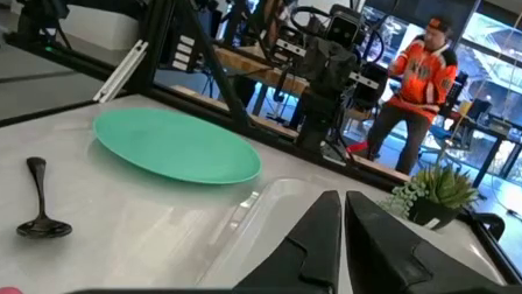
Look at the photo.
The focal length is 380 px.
Tell me the gap between the fingertips and the spoon. -> 32.4 cm
